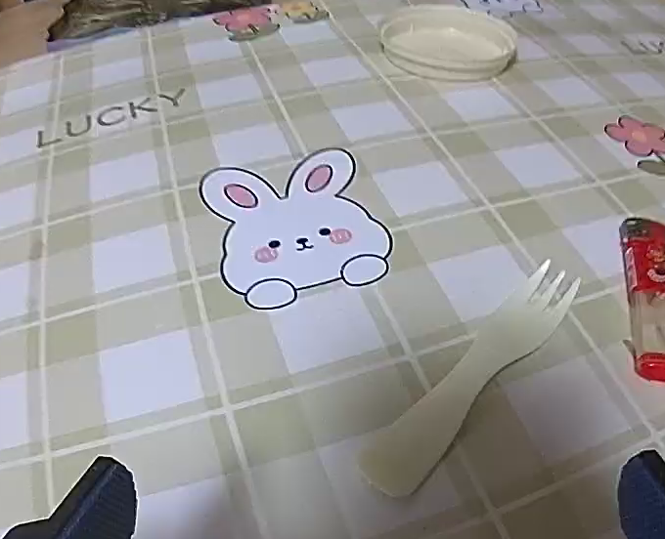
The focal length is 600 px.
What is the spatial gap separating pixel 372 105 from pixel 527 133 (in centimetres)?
8.7

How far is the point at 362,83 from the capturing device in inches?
13.54

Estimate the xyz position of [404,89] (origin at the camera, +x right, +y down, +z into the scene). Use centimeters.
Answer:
(4.1, -10.5, 33.8)

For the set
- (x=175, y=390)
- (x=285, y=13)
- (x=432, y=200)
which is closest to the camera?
(x=175, y=390)

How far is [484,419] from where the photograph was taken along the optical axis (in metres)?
0.19

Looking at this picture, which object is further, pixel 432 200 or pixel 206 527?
pixel 432 200

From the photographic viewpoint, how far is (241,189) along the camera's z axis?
27.5cm

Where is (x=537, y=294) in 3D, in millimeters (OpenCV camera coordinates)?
(80, 10, 227)

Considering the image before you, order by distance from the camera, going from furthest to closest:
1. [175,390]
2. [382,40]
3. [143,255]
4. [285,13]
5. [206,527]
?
[285,13] > [382,40] > [143,255] > [175,390] > [206,527]

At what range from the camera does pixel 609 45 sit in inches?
15.65

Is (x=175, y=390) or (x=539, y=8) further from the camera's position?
(x=539, y=8)

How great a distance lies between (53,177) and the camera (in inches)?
11.38

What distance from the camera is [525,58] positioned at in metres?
0.37

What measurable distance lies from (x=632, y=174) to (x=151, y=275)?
24.0 cm

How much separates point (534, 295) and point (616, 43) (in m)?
0.29

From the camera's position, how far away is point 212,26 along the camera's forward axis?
0.41m

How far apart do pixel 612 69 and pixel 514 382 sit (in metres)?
0.28

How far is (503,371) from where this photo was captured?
0.20 metres

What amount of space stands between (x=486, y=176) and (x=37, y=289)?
8.29 inches

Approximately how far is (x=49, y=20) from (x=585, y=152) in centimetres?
52.4

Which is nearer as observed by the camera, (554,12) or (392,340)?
(392,340)

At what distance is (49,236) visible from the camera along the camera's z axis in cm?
25.7

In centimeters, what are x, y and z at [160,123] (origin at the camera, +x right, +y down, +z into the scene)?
(-9.6, -8.1, 32.0)
